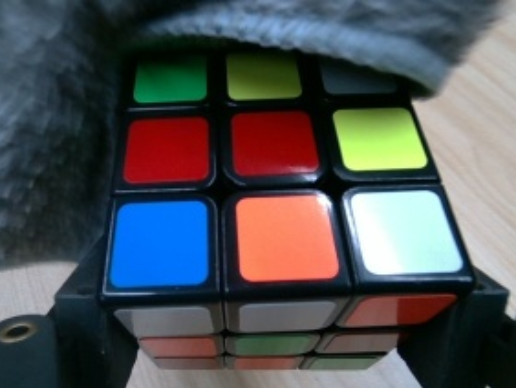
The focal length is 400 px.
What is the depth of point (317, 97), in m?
0.080
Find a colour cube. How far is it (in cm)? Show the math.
Position in the image: (286, 258)
Endpoints: (112, 208), (449, 208)
Size in pixels = 449 − 112 = 337 px
True size ≈ 5.9 cm
Distance = focal length × true size / size in pixels = 400 × 5.9 / 337 = 7.0 cm
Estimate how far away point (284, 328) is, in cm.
7.5
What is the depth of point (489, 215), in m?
0.201
